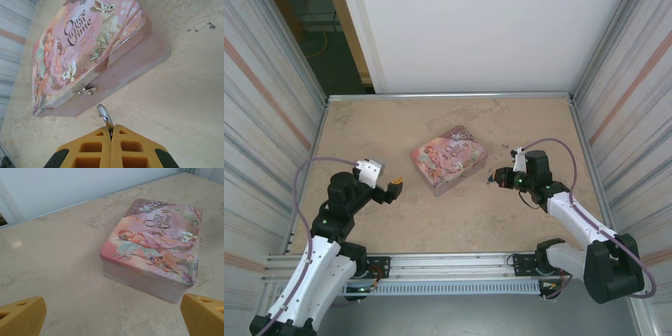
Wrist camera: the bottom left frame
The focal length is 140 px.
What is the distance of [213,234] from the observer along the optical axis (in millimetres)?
411

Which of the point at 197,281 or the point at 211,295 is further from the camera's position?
the point at 197,281

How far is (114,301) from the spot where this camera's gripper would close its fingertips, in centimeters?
20.8

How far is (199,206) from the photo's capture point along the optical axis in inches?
20.33

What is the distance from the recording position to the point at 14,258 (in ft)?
1.265

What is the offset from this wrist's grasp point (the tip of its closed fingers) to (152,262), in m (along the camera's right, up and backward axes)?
(0.075, 0.014, -0.153)

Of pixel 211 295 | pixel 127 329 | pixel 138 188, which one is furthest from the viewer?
pixel 138 188

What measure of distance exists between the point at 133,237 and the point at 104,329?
191 millimetres

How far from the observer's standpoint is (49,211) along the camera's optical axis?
629mm

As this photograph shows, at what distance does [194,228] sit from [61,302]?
0.336m

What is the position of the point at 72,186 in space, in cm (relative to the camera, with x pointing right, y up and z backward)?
(-16.9, 29.0, -60.4)

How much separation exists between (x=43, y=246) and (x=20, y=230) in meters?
0.137

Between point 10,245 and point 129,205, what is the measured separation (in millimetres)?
442

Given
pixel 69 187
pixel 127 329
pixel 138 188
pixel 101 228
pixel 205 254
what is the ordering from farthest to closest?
pixel 138 188 → pixel 69 187 → pixel 101 228 → pixel 205 254 → pixel 127 329

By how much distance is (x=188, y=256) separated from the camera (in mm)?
253

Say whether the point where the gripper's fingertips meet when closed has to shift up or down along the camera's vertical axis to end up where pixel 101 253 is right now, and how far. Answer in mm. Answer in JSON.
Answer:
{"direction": "up", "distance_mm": 30}

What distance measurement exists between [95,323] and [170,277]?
0.165 m

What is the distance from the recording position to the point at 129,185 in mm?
740

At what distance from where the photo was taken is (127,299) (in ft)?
0.953

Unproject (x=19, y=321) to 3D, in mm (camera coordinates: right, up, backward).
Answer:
(-47, -36, -70)

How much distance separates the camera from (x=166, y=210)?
1.167 feet

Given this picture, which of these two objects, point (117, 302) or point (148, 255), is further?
point (117, 302)

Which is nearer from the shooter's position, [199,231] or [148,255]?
[148,255]

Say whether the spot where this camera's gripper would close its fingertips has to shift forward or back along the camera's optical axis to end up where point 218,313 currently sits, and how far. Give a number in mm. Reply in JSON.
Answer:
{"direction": "back", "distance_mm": 30}

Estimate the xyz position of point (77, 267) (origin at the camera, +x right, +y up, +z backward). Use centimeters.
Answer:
(-8.5, -4.3, -35.3)

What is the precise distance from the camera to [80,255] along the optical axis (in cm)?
38.2

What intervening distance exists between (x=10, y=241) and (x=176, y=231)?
0.486 metres
